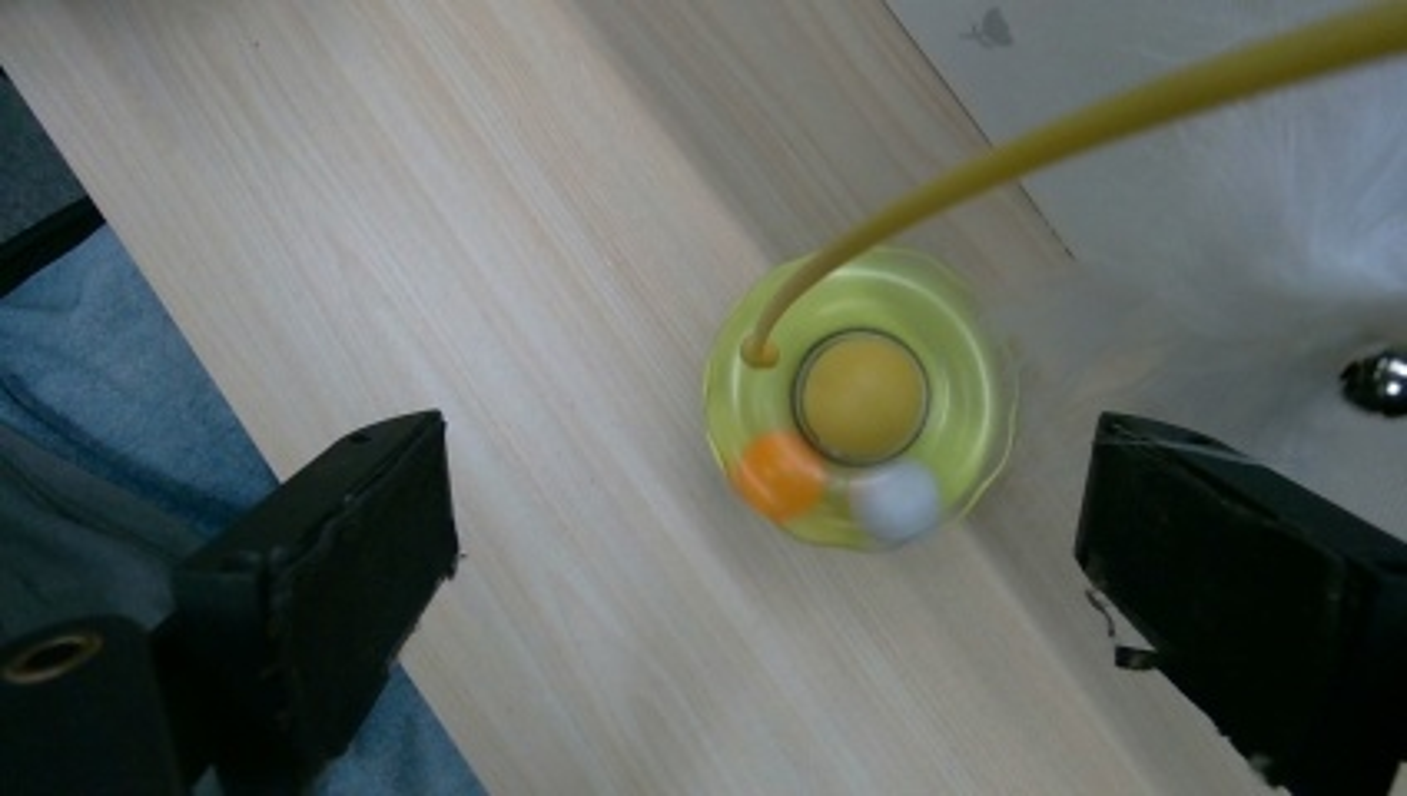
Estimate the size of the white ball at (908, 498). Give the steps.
Actual span ≈ 2.4 cm
Endpoints: (853, 517), (938, 488)
Apparent span = √((938 − 853)² + (517 − 488)²) = 90 px
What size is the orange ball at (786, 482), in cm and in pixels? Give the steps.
Actual span ≈ 2.4 cm
Endpoints: (749, 445), (810, 506)
Apparent span = √((810 − 749)² + (506 − 445)²) = 86 px
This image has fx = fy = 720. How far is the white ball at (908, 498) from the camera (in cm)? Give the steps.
Distance = focal length × actual span ÷ apparent span = 720 × 2.4 ÷ 90 = 19.2 cm
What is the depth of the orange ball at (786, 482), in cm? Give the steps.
Distance = focal length × actual span ÷ apparent span = 720 × 2.4 ÷ 86 = 20.1 cm
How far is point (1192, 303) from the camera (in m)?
0.237
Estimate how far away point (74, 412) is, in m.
0.286
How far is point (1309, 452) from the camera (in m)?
0.233
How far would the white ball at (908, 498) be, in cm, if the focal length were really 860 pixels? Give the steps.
Distance = focal length × actual span ÷ apparent span = 860 × 2.4 ÷ 90 = 22.9 cm
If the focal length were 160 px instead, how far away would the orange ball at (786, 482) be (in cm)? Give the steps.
Distance = focal length × actual span ÷ apparent span = 160 × 2.4 ÷ 86 = 4.5 cm
